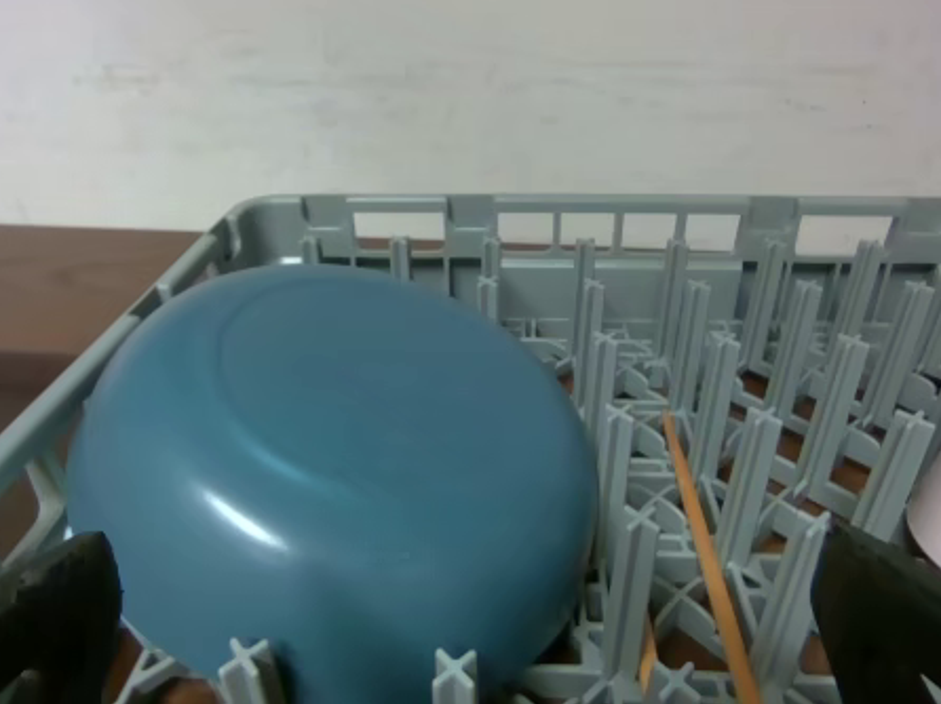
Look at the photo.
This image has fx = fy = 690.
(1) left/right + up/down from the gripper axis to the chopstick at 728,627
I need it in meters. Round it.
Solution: 0.10 meters right; 0.13 meters down
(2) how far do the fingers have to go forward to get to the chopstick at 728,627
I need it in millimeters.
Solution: 116 millimeters
